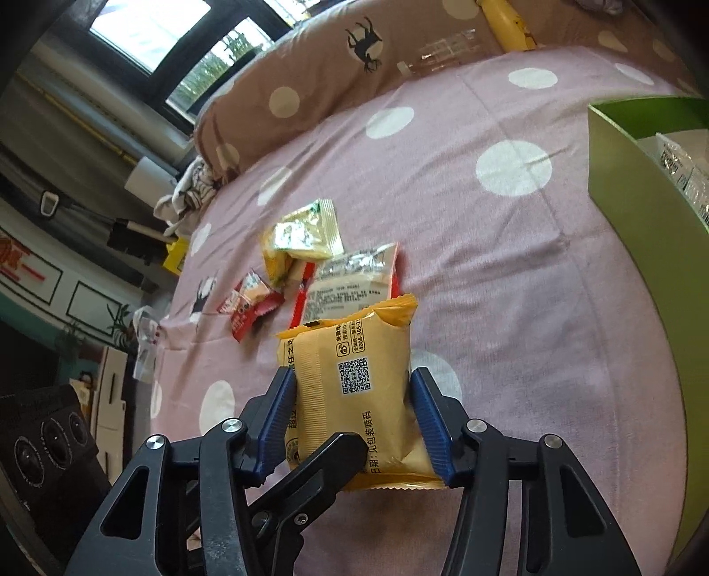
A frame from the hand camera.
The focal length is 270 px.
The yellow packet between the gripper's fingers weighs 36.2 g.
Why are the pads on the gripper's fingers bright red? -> The pads on the gripper's fingers are blue, not red.
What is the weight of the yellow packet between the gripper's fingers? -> 36.2 g
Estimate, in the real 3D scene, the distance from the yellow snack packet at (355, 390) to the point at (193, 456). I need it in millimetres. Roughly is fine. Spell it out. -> Sixty-six millimetres.
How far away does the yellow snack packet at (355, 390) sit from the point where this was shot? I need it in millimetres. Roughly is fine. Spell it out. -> One hundred six millimetres.
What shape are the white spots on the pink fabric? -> Round, like polka dots
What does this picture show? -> A black gripper with blue pads is at a yellow packet on a pink polka-dot fabric, with other small packets nearby and a green box to the right.
